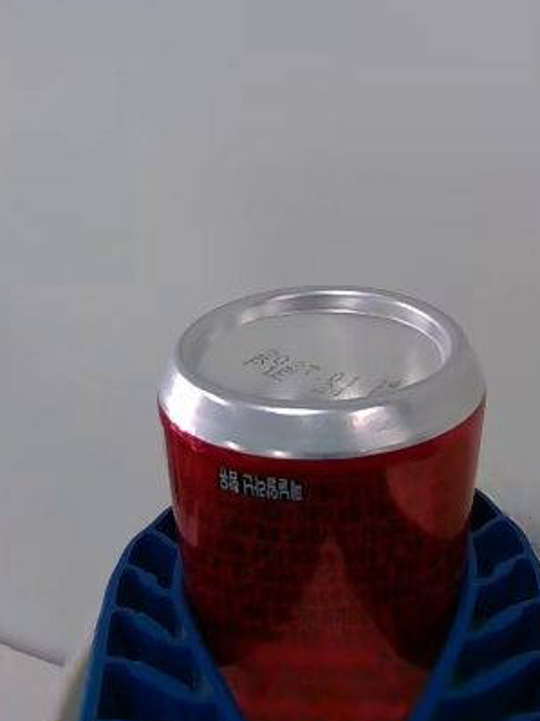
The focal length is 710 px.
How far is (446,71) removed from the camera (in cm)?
24.5

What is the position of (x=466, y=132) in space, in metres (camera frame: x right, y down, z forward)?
(0.073, -0.084, 0.251)

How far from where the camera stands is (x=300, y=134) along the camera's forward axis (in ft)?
0.934

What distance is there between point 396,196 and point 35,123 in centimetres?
18.6

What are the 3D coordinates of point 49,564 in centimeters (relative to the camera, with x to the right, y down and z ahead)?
(-15.6, 14.4, 53.6)

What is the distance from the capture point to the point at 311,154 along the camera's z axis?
0.286 m

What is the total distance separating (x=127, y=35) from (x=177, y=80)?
0.030m

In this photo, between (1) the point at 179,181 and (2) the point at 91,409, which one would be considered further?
(2) the point at 91,409

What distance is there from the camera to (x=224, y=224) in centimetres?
32.3

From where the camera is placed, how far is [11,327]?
0.426m

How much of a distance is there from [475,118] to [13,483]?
1.291 feet

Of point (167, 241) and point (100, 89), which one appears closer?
point (100, 89)

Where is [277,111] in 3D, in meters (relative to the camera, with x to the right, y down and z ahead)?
(0.003, -0.103, 0.284)

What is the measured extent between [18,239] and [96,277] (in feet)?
0.168

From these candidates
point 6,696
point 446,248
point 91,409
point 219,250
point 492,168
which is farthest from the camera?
point 6,696

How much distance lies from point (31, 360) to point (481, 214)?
285mm

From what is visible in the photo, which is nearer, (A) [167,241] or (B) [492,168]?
(B) [492,168]

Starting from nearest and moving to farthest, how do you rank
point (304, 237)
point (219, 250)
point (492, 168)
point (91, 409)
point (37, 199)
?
point (492, 168)
point (304, 237)
point (219, 250)
point (37, 199)
point (91, 409)

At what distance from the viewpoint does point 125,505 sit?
46.0 centimetres

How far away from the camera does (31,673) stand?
611 millimetres

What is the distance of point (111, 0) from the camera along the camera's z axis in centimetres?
29.4

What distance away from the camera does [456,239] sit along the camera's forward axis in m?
0.270
